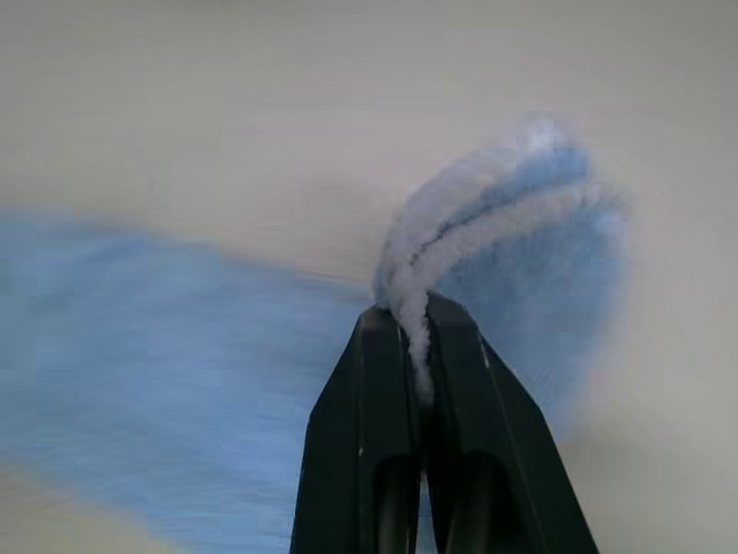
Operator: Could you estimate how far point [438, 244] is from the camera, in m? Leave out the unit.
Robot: 0.103
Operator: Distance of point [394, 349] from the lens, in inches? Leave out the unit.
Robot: 2.8
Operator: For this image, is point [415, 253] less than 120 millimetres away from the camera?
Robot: yes
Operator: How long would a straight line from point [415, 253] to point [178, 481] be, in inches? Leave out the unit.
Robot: 5.6
